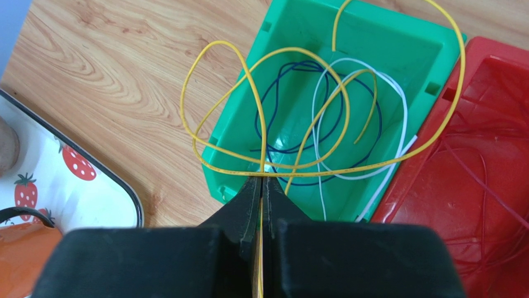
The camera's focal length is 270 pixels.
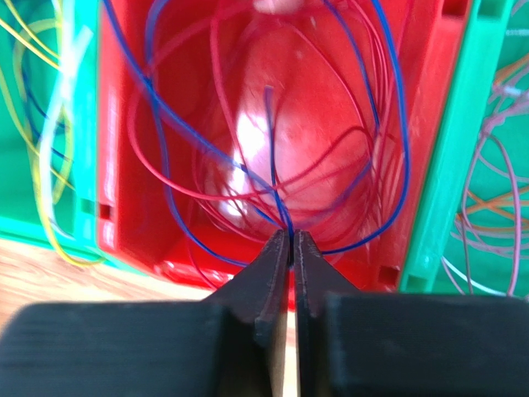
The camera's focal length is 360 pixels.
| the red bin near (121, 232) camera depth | 15 centimeters |
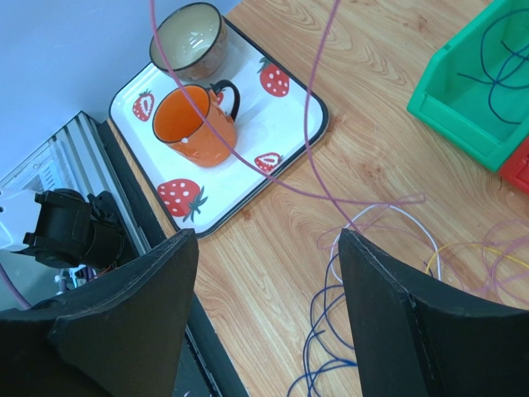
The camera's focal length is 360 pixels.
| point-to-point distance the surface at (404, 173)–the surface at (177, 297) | 36 centimeters |
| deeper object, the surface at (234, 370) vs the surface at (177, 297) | the surface at (234, 370) |
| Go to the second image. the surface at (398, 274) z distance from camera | 12 centimeters |
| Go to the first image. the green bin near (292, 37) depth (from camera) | 21 centimeters |
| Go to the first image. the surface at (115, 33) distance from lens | 33 centimeters |
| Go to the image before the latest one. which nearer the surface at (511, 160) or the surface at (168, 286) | the surface at (511, 160) |
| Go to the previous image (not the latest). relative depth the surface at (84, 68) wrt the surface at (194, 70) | -4 centimeters |
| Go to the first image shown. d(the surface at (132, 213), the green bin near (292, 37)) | 25 centimeters |
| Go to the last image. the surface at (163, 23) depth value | 57 centimeters |
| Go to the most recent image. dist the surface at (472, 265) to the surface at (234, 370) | 29 centimeters |
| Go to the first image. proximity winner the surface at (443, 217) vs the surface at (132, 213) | the surface at (443, 217) |
